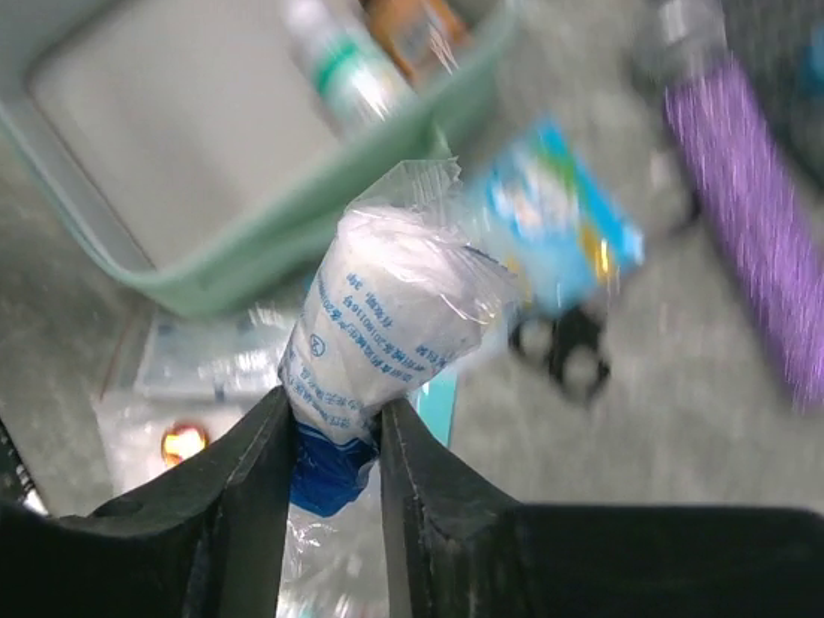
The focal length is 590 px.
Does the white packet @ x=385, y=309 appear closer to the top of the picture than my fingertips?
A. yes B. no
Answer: A. yes
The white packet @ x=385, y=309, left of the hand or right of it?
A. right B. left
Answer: A. right
